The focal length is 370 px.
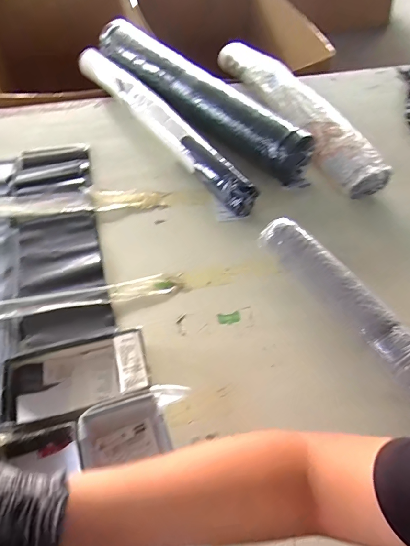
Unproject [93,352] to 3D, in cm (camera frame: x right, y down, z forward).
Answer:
(-18.8, 13.4, 61.9)

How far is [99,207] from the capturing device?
0.821 m

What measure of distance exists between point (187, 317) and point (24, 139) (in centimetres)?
66.3

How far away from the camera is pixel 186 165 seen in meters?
0.892

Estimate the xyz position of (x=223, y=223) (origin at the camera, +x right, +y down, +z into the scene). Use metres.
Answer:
(0.042, -0.112, 0.833)

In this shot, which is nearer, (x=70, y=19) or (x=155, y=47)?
(x=155, y=47)

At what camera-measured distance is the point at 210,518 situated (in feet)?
1.036

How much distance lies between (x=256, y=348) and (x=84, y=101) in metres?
0.898

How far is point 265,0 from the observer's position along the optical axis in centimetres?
177.5

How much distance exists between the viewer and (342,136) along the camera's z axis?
3.130 ft

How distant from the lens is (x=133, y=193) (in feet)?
2.824

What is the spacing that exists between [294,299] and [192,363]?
220mm

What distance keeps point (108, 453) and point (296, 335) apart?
14.08 inches

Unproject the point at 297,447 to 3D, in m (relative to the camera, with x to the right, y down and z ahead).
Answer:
(0.079, 0.151, 0.316)

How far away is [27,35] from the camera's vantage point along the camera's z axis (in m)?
1.469

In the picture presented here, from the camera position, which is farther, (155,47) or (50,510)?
(155,47)

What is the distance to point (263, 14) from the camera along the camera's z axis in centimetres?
186.3

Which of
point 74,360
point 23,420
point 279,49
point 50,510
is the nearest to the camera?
point 50,510

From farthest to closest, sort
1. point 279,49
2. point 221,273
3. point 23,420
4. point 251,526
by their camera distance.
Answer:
point 279,49
point 221,273
point 23,420
point 251,526

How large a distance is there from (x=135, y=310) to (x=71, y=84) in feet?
4.473

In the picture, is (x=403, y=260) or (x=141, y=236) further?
(x=403, y=260)

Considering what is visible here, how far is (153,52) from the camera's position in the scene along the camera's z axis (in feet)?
3.341

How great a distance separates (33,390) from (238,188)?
55.3 centimetres
